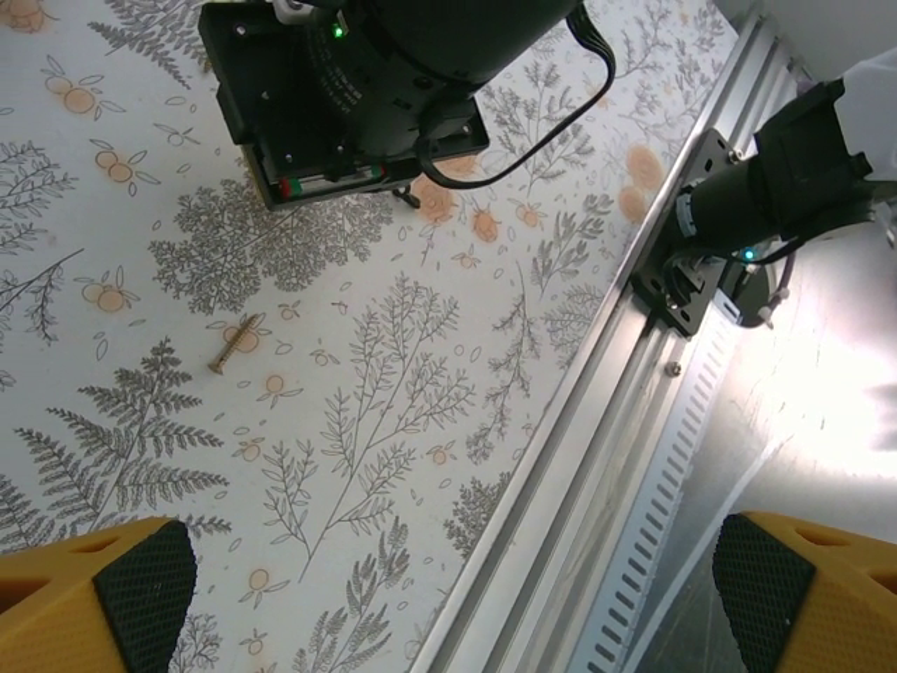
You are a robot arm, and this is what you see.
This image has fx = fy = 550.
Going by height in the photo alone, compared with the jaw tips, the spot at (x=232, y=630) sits lower.
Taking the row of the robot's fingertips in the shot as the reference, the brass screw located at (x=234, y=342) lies above it.
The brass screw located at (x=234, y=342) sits 198 millimetres from the gripper's fingertips.
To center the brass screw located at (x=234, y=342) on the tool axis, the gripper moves 102 millimetres left and 43 millimetres down.
